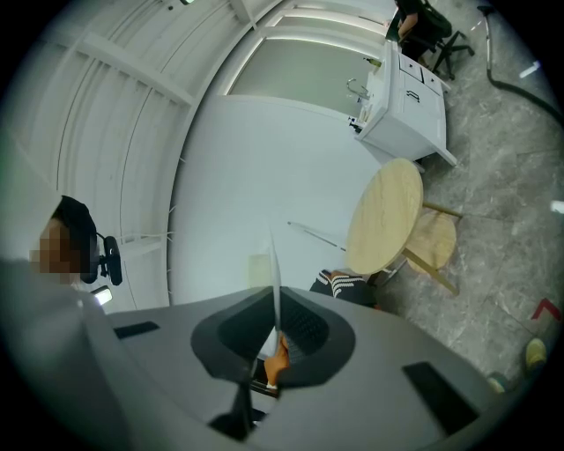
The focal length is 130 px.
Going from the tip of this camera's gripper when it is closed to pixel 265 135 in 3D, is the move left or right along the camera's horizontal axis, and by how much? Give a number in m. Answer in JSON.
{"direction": "left", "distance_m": 0.134}

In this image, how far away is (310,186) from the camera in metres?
1.104

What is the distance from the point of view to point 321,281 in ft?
3.937

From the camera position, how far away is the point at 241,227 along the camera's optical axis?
131.0cm

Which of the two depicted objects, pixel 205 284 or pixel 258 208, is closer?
pixel 258 208

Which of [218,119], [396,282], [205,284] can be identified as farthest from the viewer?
[205,284]

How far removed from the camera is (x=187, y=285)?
1.717 meters

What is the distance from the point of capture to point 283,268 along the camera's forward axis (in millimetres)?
1306

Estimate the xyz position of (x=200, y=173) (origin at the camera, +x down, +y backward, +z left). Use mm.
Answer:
(-571, -1288, 888)

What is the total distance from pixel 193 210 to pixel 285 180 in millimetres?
1122

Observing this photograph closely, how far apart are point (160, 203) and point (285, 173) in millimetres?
1492

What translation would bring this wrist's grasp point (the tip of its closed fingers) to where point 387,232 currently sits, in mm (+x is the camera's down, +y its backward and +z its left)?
(-27, -295, -384)

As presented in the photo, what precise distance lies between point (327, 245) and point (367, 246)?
68.0 centimetres

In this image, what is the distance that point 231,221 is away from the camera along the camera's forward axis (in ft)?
4.335

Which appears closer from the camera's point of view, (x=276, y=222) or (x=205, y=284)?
(x=276, y=222)

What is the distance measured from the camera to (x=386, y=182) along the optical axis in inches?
19.14

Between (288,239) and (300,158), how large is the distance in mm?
734

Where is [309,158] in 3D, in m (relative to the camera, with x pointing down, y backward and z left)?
(-0.568, -1.054, -0.243)

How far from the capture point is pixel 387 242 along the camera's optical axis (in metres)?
0.383

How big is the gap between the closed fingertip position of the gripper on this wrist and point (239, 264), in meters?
1.432

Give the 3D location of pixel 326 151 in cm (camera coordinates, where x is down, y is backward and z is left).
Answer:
(-61.6, -101.5, -38.2)

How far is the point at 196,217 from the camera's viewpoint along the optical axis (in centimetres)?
140.6

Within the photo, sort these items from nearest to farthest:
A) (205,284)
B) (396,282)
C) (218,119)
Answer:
1. (396,282)
2. (218,119)
3. (205,284)

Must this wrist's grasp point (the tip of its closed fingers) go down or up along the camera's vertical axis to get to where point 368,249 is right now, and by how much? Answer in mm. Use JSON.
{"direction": "down", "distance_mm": 50}

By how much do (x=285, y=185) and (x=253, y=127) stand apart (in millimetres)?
655

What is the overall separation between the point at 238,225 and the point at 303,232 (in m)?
0.648
